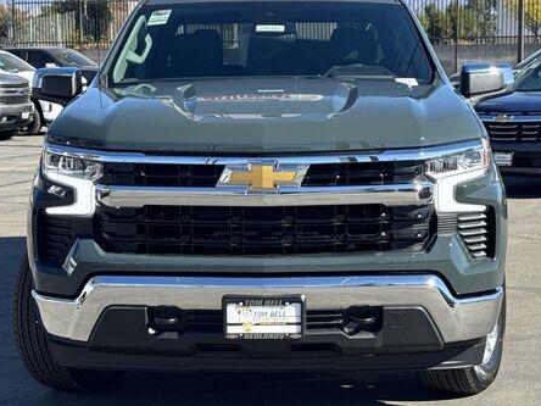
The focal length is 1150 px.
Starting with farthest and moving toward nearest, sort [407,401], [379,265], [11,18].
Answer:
[11,18] > [407,401] > [379,265]

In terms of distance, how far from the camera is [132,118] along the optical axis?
16.1 feet

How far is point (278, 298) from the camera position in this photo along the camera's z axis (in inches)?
178

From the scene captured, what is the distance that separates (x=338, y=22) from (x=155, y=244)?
7.89 ft

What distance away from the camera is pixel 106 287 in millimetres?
4607

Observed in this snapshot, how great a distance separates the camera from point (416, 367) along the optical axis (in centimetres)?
482

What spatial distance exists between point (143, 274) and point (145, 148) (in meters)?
0.51

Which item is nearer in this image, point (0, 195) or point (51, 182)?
point (51, 182)

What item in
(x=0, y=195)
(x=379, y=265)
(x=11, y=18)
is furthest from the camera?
(x=11, y=18)

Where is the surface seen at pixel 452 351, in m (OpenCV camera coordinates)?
(0.76, 0.62, 4.84)

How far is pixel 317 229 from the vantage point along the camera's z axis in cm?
463

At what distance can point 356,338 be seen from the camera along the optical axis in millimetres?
4596

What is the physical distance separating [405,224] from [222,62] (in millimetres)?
1999

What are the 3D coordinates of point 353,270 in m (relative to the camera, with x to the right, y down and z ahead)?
(0.33, 0.27, 4.58)

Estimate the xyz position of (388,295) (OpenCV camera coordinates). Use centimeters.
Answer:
(46, 37, 456)

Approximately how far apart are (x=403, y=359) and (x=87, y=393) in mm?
1708

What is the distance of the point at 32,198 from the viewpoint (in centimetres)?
498

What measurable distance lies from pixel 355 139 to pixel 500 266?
2.77ft

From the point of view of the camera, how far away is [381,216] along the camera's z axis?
15.2 ft

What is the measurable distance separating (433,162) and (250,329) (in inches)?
39.6

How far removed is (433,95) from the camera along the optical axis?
213 inches

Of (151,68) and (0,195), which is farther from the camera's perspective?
(0,195)
